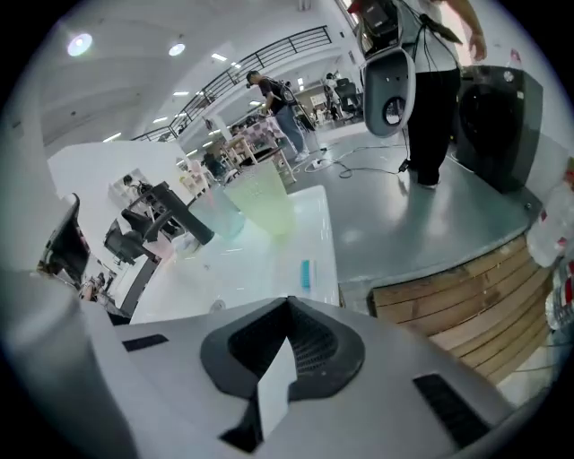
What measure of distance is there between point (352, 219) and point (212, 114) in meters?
6.436

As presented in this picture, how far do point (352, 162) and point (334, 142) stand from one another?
1126 mm

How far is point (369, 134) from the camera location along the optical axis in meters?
1.697

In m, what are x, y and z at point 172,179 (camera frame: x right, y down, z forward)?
(-3.487, -1.556, 3.200)

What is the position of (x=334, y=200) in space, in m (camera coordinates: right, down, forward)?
(0.348, -0.233, 0.975)

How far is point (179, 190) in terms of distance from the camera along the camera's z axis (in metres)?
3.402

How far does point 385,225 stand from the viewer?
2.169ft

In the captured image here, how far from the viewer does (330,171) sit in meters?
1.305

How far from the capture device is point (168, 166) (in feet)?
10.073

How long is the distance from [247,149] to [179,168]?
4.281 meters

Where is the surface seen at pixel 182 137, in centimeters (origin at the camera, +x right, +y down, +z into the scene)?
(-475.0, -420.8, 442.0)

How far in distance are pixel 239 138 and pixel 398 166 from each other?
138.2 centimetres

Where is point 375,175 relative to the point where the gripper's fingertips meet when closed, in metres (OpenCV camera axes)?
(0.736, -0.525, 0.873)

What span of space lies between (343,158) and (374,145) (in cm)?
48.6

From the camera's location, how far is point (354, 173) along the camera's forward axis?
3.637 feet

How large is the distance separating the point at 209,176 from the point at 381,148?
5105mm

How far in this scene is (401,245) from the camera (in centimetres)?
55.3

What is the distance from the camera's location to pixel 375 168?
3.423ft

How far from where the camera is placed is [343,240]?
0.722m
